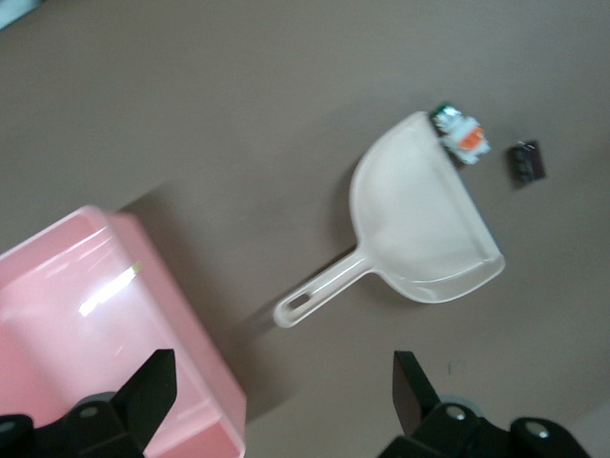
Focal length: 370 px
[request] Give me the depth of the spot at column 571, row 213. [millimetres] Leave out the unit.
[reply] 505
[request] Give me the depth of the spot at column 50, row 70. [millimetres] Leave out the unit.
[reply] 454
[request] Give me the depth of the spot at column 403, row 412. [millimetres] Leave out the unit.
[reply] 135
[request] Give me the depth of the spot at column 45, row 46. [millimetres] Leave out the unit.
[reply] 451
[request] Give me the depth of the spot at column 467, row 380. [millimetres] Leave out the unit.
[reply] 518
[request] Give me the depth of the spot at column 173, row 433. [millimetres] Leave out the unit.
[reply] 501
